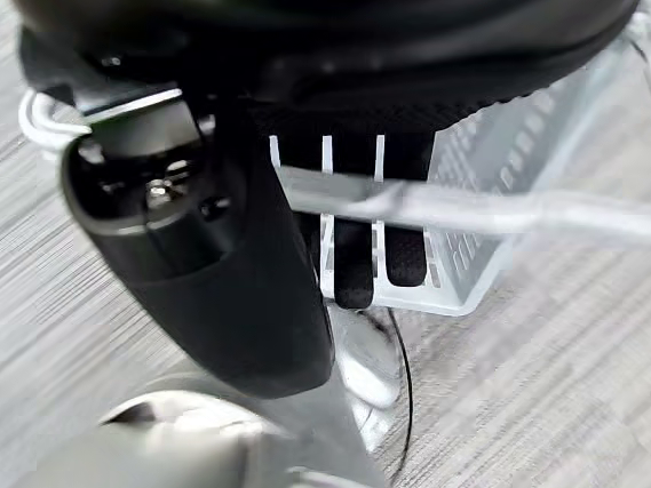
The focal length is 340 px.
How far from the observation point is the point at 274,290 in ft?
0.212

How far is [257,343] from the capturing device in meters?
0.071

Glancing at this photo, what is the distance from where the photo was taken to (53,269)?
2.312 ft

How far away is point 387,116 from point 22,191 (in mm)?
951

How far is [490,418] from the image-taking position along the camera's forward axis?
1.966ft

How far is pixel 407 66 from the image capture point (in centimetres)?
5.0

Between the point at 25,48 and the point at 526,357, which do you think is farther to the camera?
the point at 526,357

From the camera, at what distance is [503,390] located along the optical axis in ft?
1.982

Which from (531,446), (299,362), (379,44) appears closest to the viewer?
(379,44)

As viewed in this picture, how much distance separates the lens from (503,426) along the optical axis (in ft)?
1.955

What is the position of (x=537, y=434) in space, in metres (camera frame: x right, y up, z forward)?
(0.363, -0.328, 0.591)

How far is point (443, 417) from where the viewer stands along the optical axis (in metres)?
0.603

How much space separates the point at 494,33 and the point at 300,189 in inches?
2.48

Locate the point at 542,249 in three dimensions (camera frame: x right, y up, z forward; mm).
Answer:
(406, -11, 647)

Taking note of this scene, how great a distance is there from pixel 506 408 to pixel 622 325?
0.852 ft

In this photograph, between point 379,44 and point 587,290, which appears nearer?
point 379,44

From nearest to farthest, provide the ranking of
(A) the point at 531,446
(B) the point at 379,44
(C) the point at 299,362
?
(B) the point at 379,44 < (C) the point at 299,362 < (A) the point at 531,446

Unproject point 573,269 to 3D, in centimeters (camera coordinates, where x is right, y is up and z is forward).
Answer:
(45.8, -4.6, 63.7)

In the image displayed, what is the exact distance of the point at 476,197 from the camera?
5.16 inches

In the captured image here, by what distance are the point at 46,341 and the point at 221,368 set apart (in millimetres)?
816

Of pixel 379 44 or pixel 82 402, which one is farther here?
pixel 82 402

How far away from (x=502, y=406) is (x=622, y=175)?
499 mm

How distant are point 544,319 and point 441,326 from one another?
18.4 centimetres
